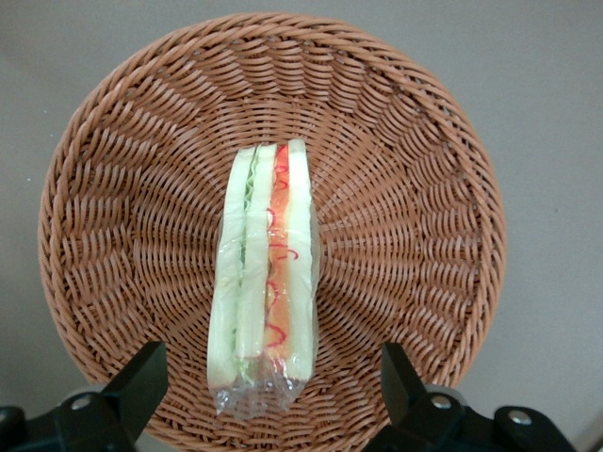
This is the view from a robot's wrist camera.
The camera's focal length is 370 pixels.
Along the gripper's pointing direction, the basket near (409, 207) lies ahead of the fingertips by 11.2 centimeters.
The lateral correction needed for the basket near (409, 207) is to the right.
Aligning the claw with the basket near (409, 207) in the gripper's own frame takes 9.0 centimeters to the right and 5.1 centimeters up.
